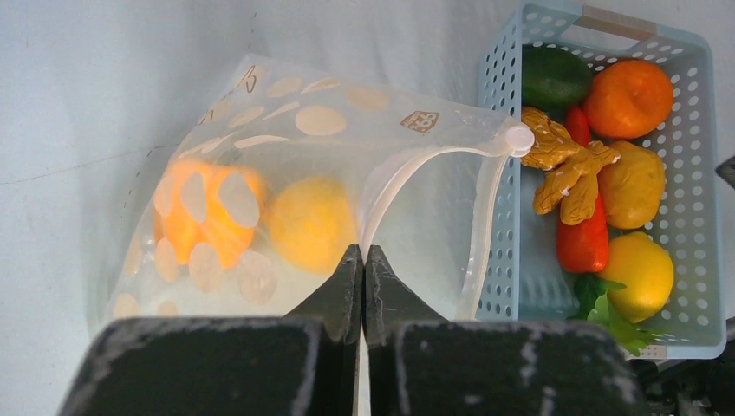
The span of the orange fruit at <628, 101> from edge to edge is 8.4 centimeters.
